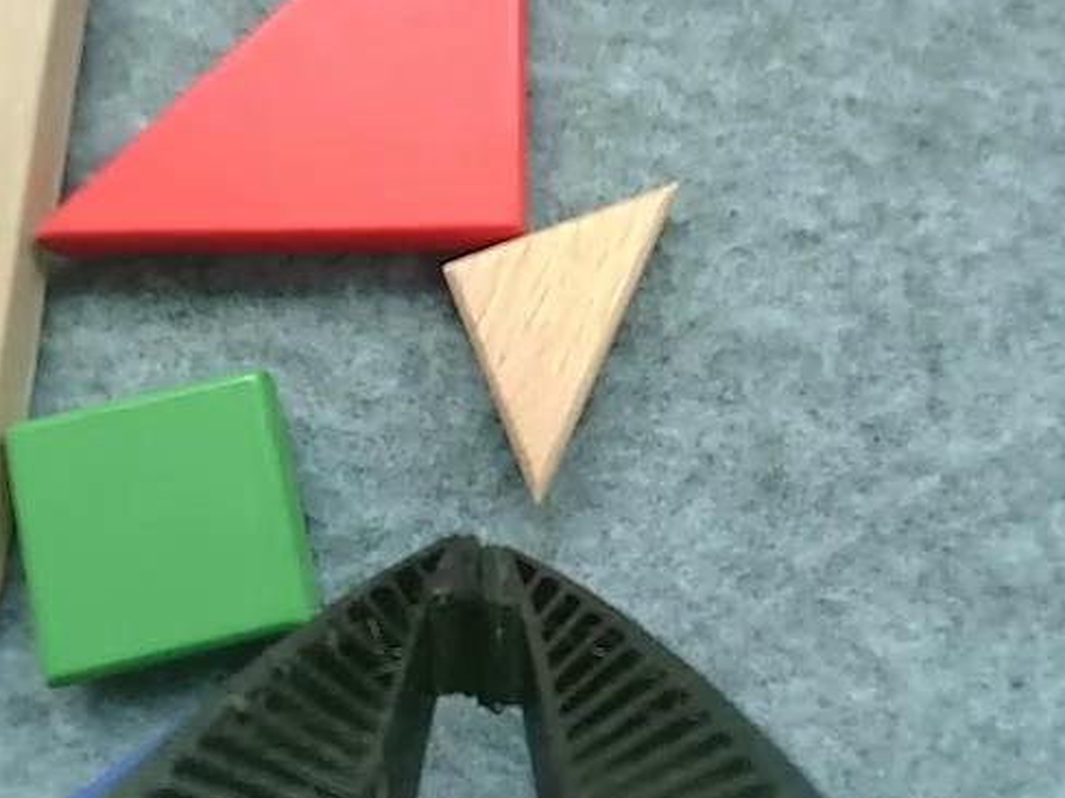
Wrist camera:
1. Please tell me the depth of the wooden triangle at pixel <557, 312> as seen from the camera.
0.131 m
2. How broad is the green square at pixel <156, 520>?
0.036 m
